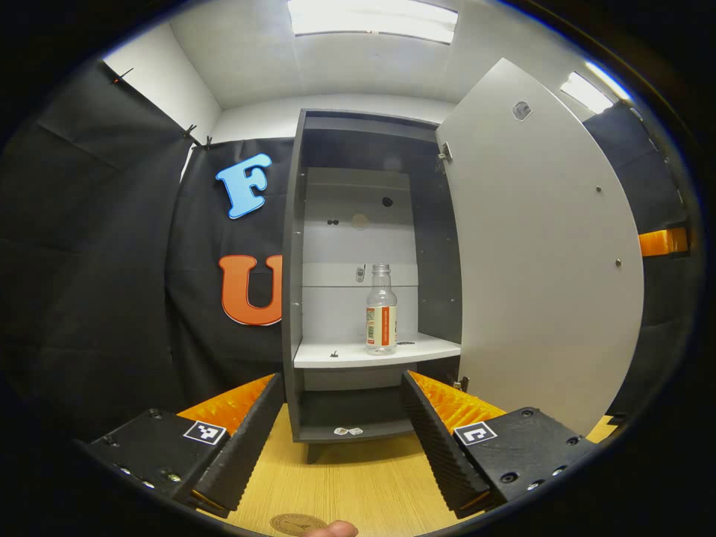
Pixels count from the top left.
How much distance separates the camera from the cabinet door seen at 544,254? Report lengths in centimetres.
approx. 24.7 cm

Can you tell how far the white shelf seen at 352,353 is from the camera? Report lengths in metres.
approx. 0.429 m

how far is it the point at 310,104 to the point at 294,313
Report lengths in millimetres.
approx. 1754 mm

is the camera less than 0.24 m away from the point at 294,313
no

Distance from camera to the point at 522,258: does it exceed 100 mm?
yes

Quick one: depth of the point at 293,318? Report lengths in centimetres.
approx. 40.0 cm

